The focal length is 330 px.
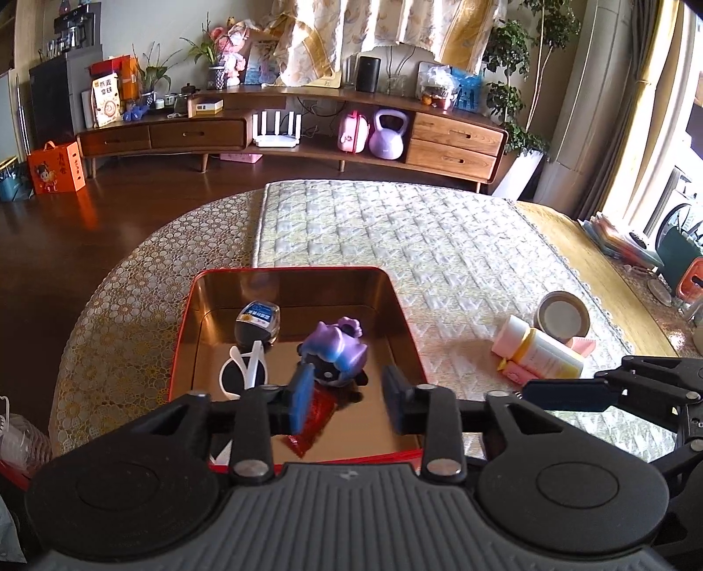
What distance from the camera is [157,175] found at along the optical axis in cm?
159.8

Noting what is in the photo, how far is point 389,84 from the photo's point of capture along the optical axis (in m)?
1.62

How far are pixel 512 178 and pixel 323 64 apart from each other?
1.21m

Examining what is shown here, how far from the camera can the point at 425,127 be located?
1465mm

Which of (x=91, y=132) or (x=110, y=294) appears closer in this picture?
(x=110, y=294)

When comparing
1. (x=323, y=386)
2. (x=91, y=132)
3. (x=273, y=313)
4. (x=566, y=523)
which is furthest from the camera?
(x=91, y=132)

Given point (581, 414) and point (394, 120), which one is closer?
point (581, 414)

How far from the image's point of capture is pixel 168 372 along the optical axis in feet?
0.89

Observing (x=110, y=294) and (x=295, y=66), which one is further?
(x=295, y=66)

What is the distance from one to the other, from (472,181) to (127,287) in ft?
5.72

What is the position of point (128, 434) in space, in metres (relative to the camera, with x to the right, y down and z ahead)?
(-0.052, 0.034, 0.061)

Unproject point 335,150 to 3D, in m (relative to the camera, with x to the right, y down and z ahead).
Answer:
(-0.063, -0.747, 1.619)

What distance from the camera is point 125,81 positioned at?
1.36 meters

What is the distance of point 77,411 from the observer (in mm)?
217

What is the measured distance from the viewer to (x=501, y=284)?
0.42 metres

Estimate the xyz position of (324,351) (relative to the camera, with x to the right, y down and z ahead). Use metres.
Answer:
(-0.017, 0.044, 0.247)

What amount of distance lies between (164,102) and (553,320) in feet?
6.84

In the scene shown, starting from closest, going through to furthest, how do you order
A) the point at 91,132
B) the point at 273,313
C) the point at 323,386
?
the point at 323,386 < the point at 273,313 < the point at 91,132

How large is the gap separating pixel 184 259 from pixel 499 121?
184.6cm

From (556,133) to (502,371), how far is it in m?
1.90

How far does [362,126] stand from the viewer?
1.51 metres

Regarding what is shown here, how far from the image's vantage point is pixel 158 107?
1.48 m

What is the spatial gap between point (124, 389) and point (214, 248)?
0.23 meters
